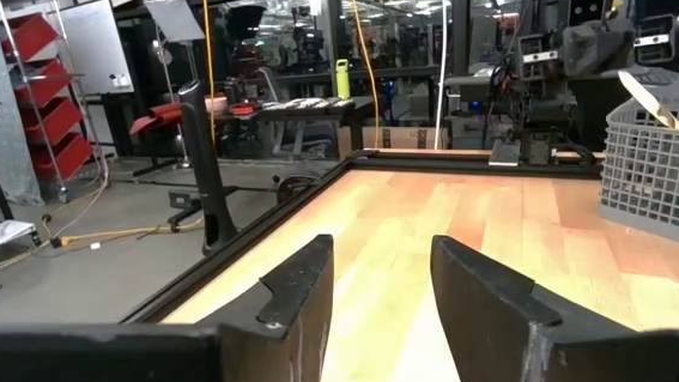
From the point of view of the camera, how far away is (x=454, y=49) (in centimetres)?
106.7

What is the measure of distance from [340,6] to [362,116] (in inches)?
66.62

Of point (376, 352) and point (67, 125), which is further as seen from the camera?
point (67, 125)

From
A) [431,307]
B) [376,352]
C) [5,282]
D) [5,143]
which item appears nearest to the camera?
[376,352]

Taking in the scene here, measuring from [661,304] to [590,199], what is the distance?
0.265 meters

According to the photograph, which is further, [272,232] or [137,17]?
[137,17]

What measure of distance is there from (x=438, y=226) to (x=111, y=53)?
11.903 ft

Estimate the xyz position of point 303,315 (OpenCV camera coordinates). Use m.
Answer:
(-0.006, 0.021, 0.066)

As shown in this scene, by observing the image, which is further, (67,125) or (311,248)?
(67,125)

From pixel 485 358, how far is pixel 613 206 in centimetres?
55.3

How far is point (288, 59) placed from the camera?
3896 millimetres

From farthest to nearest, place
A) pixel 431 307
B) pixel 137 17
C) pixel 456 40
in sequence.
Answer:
pixel 137 17 → pixel 456 40 → pixel 431 307

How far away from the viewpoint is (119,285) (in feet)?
6.554

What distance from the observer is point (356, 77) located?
307.2 centimetres

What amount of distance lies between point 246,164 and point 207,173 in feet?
5.600

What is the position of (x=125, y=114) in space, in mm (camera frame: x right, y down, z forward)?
(-2277, -815, 4088)

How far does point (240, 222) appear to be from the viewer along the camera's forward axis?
8.969ft

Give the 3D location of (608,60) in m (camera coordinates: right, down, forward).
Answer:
(0.326, -0.158, 0.461)

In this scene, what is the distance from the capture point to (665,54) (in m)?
0.476

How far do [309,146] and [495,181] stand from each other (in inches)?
112.25

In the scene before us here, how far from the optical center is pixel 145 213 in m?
2.938

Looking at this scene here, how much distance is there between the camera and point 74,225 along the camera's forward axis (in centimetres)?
281.7

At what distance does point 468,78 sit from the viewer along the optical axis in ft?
3.434
